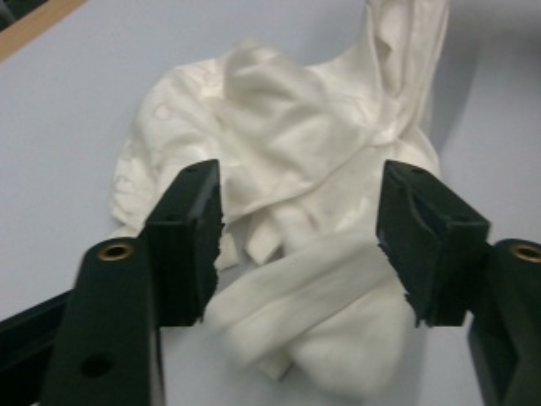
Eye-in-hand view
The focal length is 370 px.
Operator: Distance of the spot at pixel (318, 144) from the lens? Roughly is fine. Write numbers in words.
Robot: Twenty-two centimetres
Operator: Which is farther from the spot the photo was taken from, the spot at pixel (27, 161) or the cloth @ (315, 296)?
Robot: The spot at pixel (27, 161)
Operator: Which one's nearer, the spot at pixel (452, 171) or the spot at pixel (300, 310)?
Robot: The spot at pixel (300, 310)
Operator: From this vantage point, how far off is the spot at pixel (161, 65)? Roughly is fine. Write numbers in words.
Robot: Thirty-five centimetres
Operator: Which is closer to the camera if you compare the spot at pixel (374, 371) and the spot at pixel (70, 203)?
Robot: The spot at pixel (374, 371)
